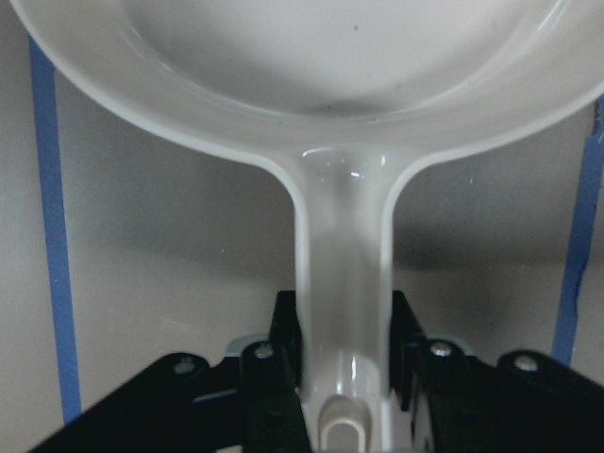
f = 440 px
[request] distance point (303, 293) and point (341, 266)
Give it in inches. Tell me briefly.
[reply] About 0.6in, straight-line.
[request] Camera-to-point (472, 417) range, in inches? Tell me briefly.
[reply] Roughly 3.1in.
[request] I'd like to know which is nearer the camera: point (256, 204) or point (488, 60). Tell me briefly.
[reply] Going with point (488, 60).
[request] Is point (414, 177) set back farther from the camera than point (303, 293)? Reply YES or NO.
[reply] YES.
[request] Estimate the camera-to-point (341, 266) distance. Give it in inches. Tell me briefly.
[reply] About 5.6in.
